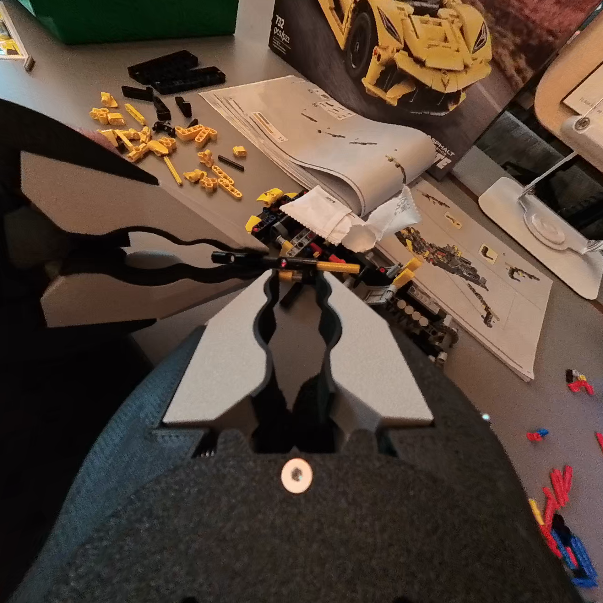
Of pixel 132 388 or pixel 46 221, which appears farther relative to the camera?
pixel 132 388

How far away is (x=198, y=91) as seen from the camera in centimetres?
33.8

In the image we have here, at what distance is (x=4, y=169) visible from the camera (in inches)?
3.28

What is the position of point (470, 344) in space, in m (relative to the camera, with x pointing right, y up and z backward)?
(0.183, -0.047, -0.274)

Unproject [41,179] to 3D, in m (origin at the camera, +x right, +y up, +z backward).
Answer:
(-0.090, 0.043, -0.088)

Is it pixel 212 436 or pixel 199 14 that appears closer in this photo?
pixel 212 436

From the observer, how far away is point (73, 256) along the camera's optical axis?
111 mm

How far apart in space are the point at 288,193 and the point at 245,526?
30.6 cm

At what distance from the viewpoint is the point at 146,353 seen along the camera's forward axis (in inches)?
7.21

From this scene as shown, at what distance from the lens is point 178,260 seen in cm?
14.9

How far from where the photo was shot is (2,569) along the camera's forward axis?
0.111 meters

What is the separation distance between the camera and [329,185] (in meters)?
0.301

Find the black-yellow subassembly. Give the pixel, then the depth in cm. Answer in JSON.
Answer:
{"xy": [287, 262], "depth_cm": 14.6}

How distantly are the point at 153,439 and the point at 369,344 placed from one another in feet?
0.218

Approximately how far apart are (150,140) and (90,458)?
0.326m

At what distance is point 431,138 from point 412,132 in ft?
0.154

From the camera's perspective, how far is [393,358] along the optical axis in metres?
0.080

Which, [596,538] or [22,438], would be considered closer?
[22,438]
